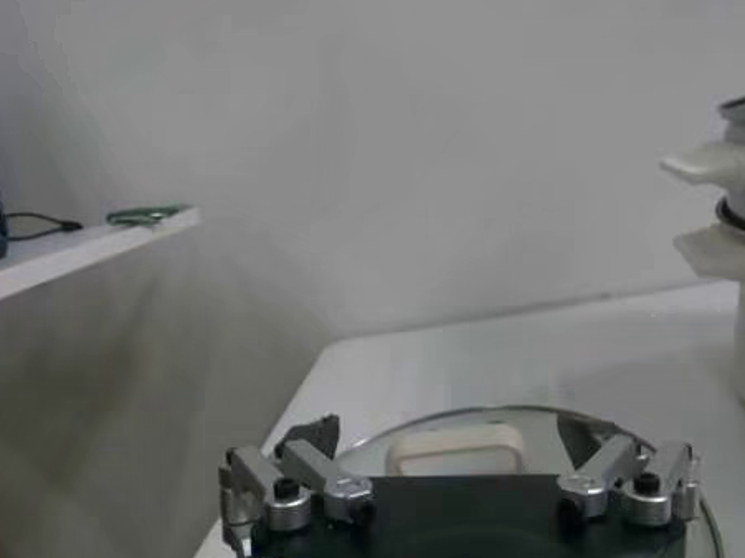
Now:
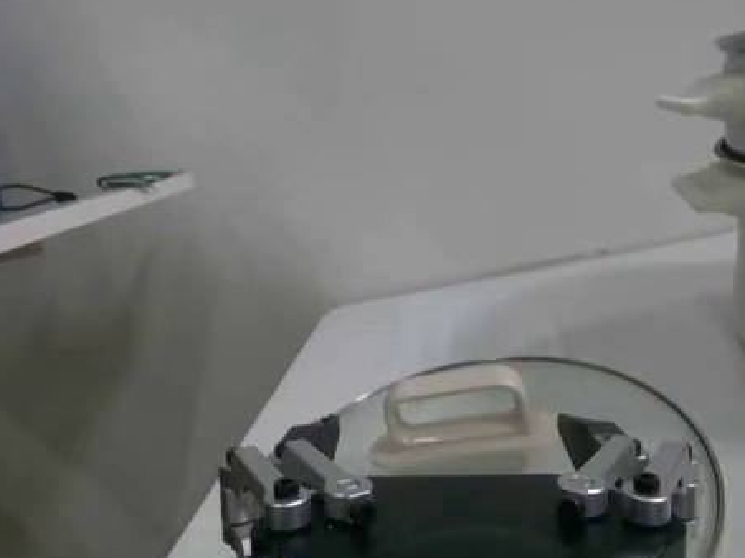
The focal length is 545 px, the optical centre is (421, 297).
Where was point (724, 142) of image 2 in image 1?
[725, 205]
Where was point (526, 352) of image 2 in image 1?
[525, 401]
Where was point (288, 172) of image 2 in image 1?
[293, 208]
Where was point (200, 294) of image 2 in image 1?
[201, 325]
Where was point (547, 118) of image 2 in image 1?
[551, 163]
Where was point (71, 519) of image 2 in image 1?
[59, 546]
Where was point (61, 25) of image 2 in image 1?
[77, 59]
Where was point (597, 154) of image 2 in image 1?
[599, 200]
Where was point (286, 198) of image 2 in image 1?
[290, 234]
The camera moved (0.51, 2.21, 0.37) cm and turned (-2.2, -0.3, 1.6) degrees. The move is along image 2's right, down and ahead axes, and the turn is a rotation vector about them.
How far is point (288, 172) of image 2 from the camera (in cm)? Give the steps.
In image 1: (293, 208)
Lens distortion: small
With the camera's turn undone = (293, 208) rotated by (2.2, 0.3, -1.6) degrees = (292, 190)
Parallax in y = 190 − 172 = 18 px
Pixels from centre = 190 − 297 = -107 px
Depth = (focal length × move down − pixels from centre × move ahead) ÷ parallax = (545 × 2.21 − (-107) × 0.37) ÷ 18 = (1204.45 − (-39.59)) ÷ 18 = 1244.04 ÷ 18 = 69.1 cm
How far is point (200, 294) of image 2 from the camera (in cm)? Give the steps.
In image 1: (201, 325)
Lens distortion: small
With the camera's turn undone = (201, 325) rotated by (2.2, 0.3, -1.6) degrees = (205, 310)
Parallax in y = 310 − 294 = 16 px
Pixels from centre = 310 − 297 = 13 px
Depth = (focal length × move down − pixels from centre × move ahead) ÷ parallax = (545 × 2.21 − 13 × 0.37) ÷ 16 = (1204.45 − 4.81) ÷ 16 = 1199.64 ÷ 16 = 75.0 cm
